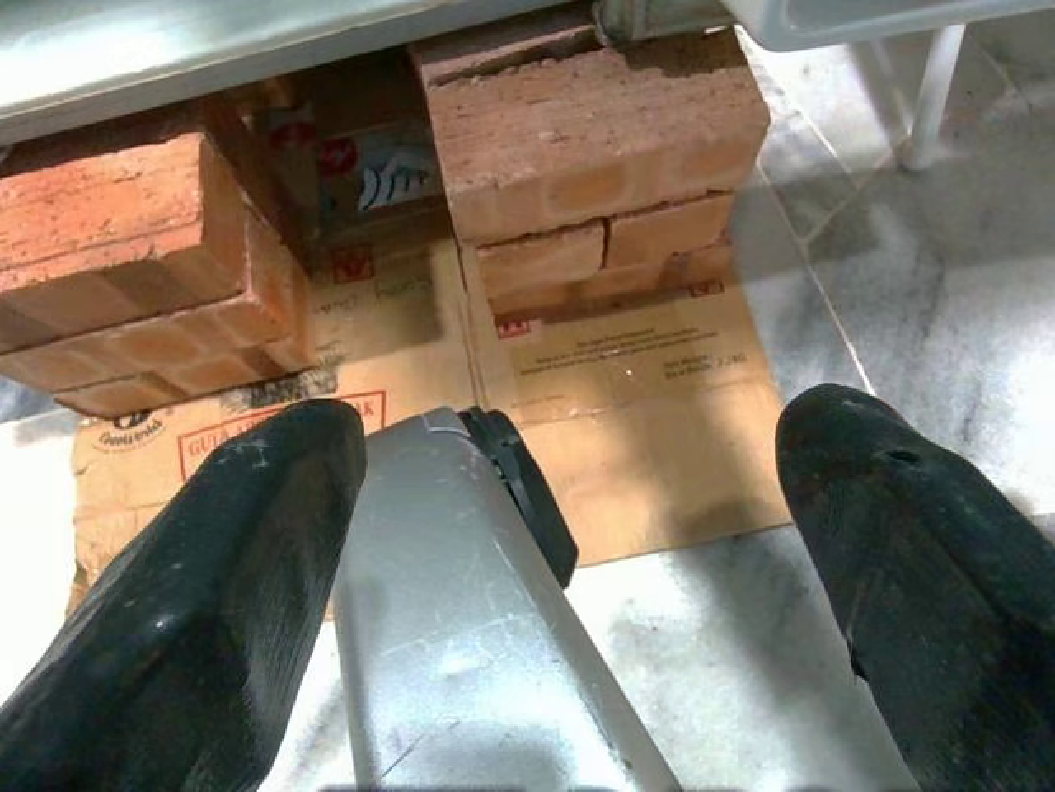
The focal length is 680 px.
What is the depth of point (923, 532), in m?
0.07
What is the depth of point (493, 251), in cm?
47.2
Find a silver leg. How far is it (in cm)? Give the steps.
Position in the image: (470, 642)
Opposite edges: (347, 718), (560, 592)
Apparent span = sqrt((560 - 347)**2 + (718 - 592)**2) = 247 px
Physical span ~ 5.3 cm
Depth = focal length * physical span / apparent span = 680 * 5.3 / 247 = 14.6 cm
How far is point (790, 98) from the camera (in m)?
0.67
